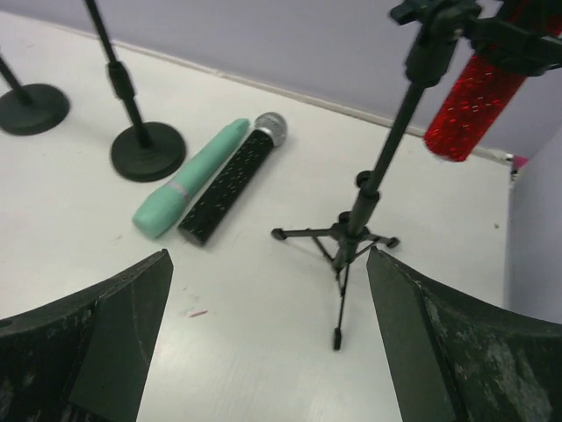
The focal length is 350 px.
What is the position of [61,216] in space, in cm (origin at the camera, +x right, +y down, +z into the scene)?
(-29.5, 0.5, 45.3)

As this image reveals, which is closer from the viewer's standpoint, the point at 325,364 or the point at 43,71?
the point at 325,364

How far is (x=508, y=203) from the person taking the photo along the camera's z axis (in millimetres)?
503

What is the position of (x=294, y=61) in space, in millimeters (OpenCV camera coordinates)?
(19, -253, 576)

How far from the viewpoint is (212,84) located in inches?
24.12

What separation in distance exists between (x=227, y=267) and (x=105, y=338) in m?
0.334

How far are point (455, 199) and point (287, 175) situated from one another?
0.247m

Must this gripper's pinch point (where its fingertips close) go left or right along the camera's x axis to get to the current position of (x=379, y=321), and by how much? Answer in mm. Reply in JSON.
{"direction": "right", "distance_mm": 43}

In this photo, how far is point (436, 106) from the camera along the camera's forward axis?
546 mm

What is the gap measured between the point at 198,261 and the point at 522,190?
48.9 cm

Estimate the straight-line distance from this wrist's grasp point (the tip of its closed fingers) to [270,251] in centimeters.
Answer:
29.3

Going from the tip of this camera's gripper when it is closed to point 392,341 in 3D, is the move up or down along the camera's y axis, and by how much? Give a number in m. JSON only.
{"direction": "down", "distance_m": 0.024}

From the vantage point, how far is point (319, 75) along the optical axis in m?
0.578

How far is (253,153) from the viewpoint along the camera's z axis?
0.478 m

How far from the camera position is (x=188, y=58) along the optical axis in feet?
2.131

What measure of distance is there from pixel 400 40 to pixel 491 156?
240 millimetres

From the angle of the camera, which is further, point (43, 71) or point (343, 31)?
point (43, 71)

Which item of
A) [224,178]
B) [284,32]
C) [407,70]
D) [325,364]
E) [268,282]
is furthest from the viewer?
[284,32]

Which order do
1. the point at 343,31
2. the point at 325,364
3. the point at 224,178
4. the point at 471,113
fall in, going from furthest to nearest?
1. the point at 343,31
2. the point at 224,178
3. the point at 325,364
4. the point at 471,113

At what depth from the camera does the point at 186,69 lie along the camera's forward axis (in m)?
0.633

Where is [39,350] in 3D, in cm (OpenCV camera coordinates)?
(-4.9, 2.8, 6.9)

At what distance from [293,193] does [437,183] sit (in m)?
0.219

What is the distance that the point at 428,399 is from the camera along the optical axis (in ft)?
0.292

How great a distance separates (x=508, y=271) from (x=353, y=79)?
0.364 meters

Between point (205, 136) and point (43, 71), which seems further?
point (43, 71)

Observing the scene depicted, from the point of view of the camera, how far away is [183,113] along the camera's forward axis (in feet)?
1.864

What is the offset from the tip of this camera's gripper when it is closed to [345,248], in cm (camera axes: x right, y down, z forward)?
(6.9, 1.6, 19.9)
